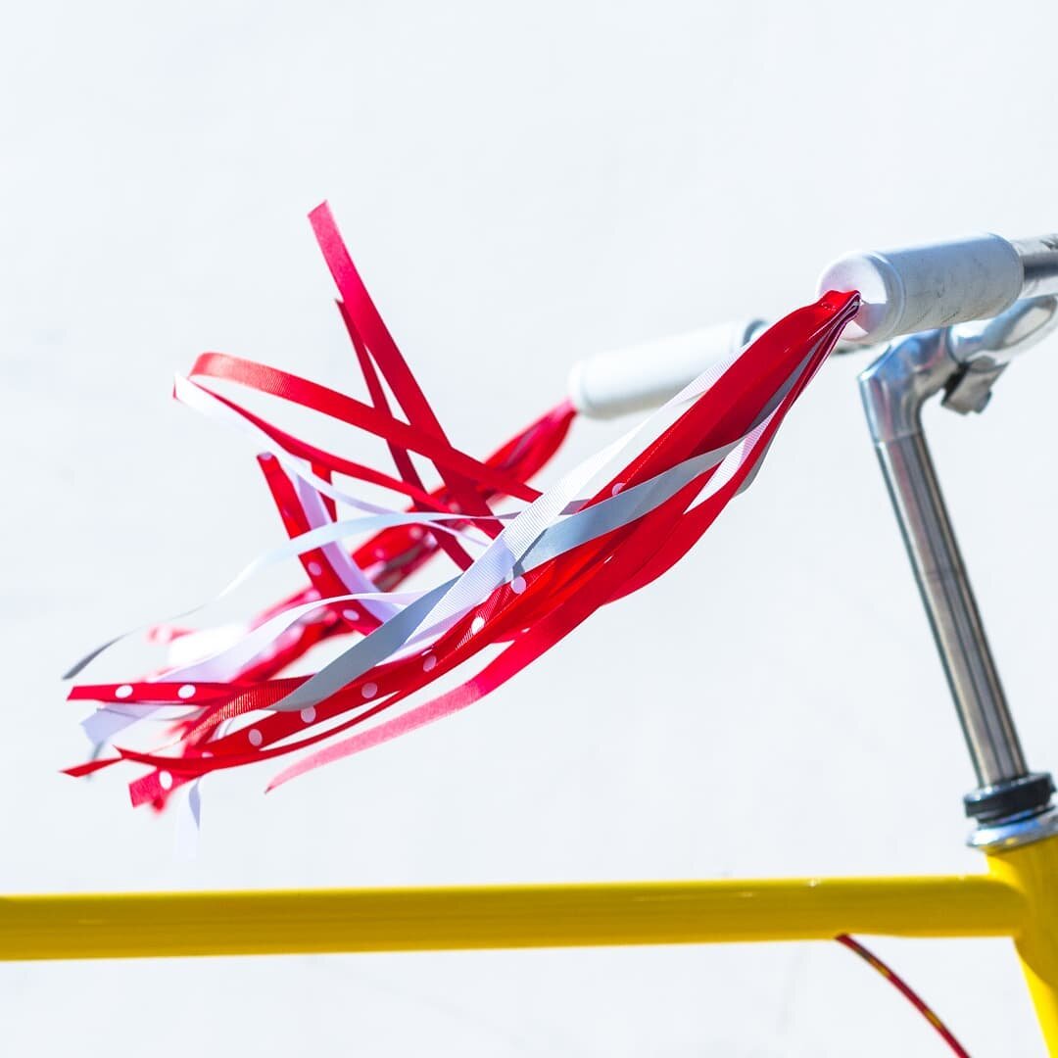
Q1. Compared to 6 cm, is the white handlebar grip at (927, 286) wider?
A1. nope

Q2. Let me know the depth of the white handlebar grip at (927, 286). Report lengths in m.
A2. 0.893

